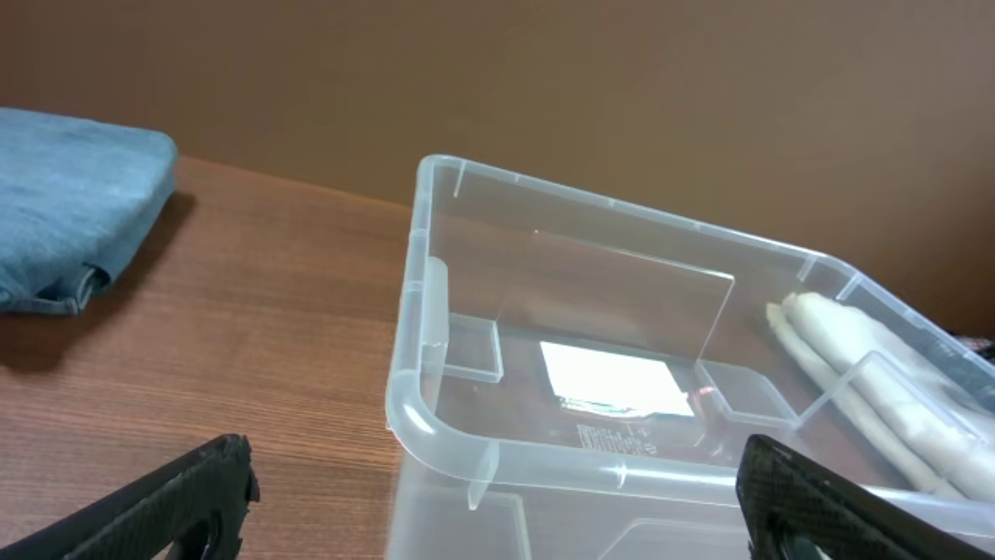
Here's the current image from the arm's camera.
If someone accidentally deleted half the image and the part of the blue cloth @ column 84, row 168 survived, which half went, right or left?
Right
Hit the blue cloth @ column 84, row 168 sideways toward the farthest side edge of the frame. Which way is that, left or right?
Right
